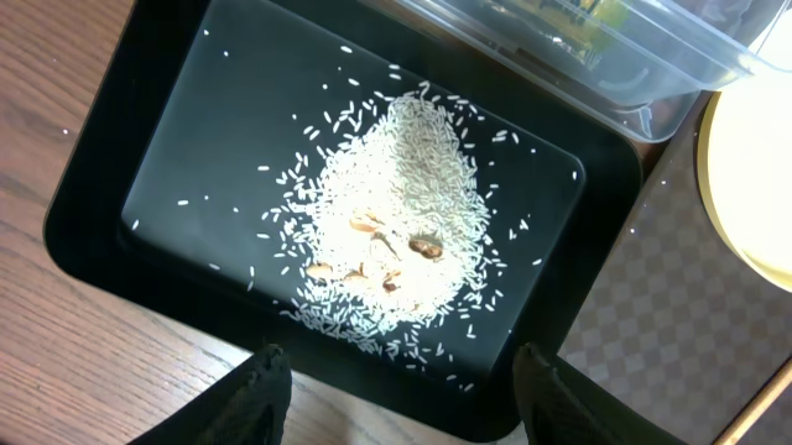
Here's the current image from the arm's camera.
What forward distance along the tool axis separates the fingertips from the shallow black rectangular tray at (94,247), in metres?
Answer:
0.122 m
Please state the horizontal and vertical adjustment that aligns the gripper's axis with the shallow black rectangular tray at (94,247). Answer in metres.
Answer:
Left by 0.169 m, down by 0.038 m
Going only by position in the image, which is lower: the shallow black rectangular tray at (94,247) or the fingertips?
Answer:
The fingertips
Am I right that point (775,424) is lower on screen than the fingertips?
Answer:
Yes
